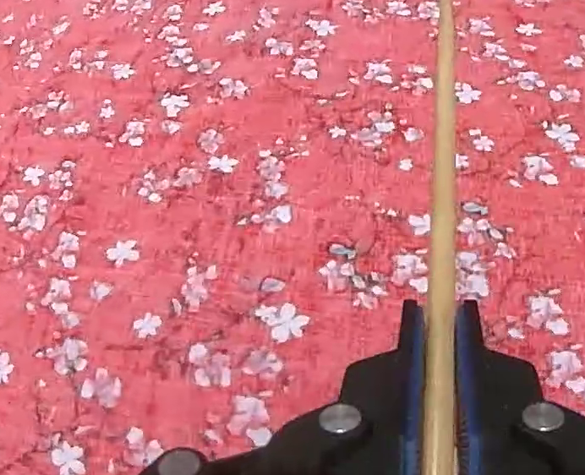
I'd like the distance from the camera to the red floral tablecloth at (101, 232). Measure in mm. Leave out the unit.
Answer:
163
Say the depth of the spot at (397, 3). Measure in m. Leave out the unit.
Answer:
0.214
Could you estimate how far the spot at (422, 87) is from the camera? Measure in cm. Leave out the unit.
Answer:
18.2
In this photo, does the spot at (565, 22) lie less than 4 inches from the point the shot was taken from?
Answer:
no
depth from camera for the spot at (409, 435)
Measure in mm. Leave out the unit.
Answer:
76
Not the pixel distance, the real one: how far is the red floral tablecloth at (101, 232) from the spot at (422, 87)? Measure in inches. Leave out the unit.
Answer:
4.9
